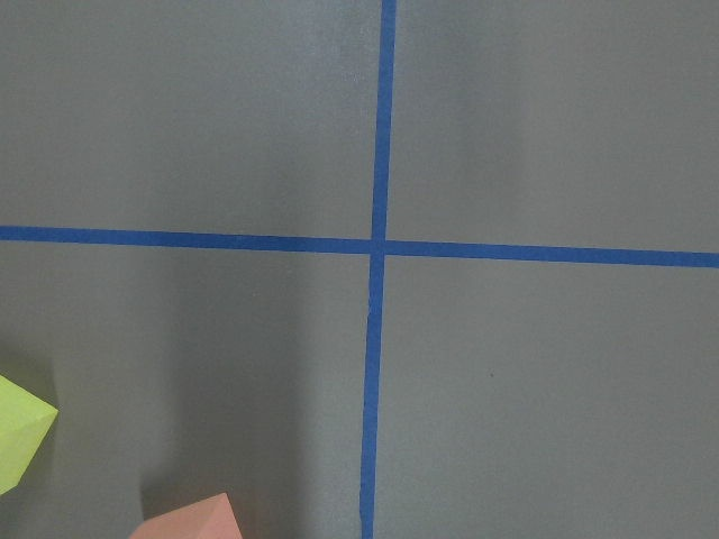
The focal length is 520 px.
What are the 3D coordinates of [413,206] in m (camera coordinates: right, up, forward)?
(0.037, 0.042, 0.354)

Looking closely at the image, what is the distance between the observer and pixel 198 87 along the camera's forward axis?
35.2 centimetres

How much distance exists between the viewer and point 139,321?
352mm

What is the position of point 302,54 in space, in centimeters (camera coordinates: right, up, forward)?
(-3.9, 14.5, 35.2)

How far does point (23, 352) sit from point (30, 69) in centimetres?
19.3

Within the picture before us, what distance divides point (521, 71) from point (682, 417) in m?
0.26

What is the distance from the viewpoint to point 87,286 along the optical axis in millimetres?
352

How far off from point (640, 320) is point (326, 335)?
8.52 inches

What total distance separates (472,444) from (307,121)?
24.8 centimetres

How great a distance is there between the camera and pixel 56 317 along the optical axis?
352 millimetres

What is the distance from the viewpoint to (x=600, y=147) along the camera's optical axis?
355 mm

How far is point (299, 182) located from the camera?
0.35 m

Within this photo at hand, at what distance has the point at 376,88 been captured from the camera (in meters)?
0.35

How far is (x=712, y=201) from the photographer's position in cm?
35.6

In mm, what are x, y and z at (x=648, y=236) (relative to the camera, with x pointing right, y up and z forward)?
(199, 21, 356)

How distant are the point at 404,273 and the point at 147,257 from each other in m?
0.17

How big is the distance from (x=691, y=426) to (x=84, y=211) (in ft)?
1.45

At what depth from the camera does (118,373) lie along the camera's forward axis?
35.3 cm
